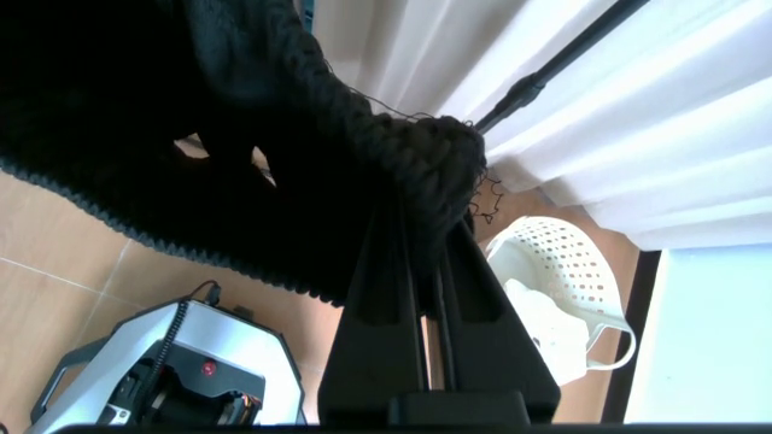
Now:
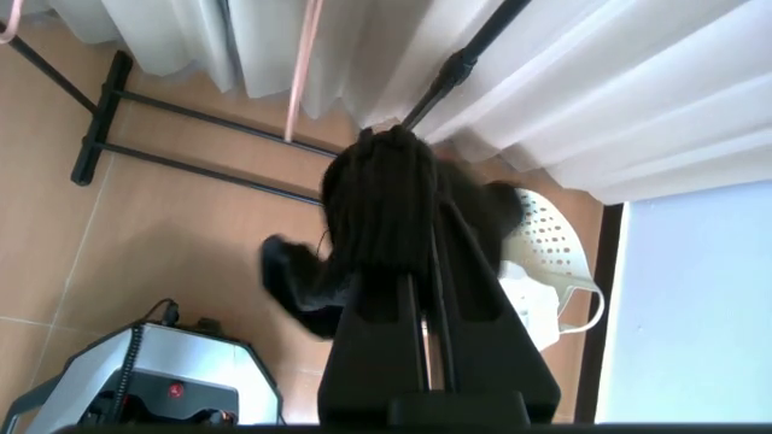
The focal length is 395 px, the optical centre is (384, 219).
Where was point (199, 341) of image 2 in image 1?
[236, 324]
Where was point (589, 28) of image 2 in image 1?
[648, 70]
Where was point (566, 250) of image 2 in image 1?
[599, 287]
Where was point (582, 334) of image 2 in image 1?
[608, 374]
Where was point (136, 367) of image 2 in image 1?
[177, 340]
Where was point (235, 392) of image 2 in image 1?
[263, 379]
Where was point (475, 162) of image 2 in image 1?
[514, 192]
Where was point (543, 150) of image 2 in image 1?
[585, 186]
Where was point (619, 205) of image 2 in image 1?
[656, 252]
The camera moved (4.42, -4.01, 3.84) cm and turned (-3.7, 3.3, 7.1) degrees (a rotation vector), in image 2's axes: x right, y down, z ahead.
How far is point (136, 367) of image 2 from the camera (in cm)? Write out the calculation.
In image 1: (177, 340)
Lens distortion: small
Corrected for the turn = (177, 340) rotated by (3.7, -3.3, -7.1) degrees = (167, 342)
Parallax in x = 167 - 136 = 31 px
Pixels from centre = 167 - 384 = -217 px
Depth = (focal length · move right - pixels from centre · move ahead) / parallax = (395 · 4.42 - (-217) · 3.84) / 31 = (1745.9 - (-833.28)) / 31 = 2579.18 / 31 = 83.2 cm
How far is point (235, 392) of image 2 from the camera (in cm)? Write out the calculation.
In image 1: (263, 379)
Lens distortion: small
Corrected for the turn = (263, 379) rotated by (3.7, -3.3, -7.1) degrees = (260, 367)
Parallax in x = 260 - 235 = 25 px
Pixels from centre = 260 - 384 = -124 px
Depth = (focal length · move right - pixels from centre · move ahead) / parallax = (395 · 4.42 - (-124) · 3.84) / 25 = (1745.9 - (-476.16)) / 25 = 2222.06 / 25 = 88.9 cm
